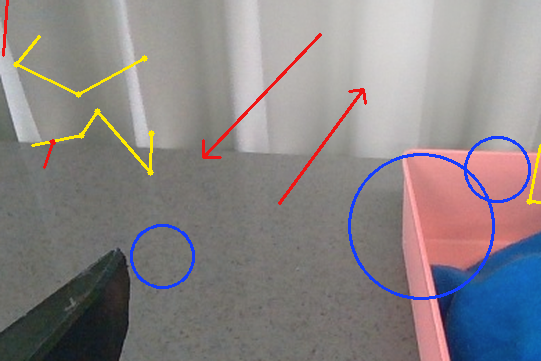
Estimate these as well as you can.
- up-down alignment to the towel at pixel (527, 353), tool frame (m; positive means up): -0.22
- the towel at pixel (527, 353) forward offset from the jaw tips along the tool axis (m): 0.16
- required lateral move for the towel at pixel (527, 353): right
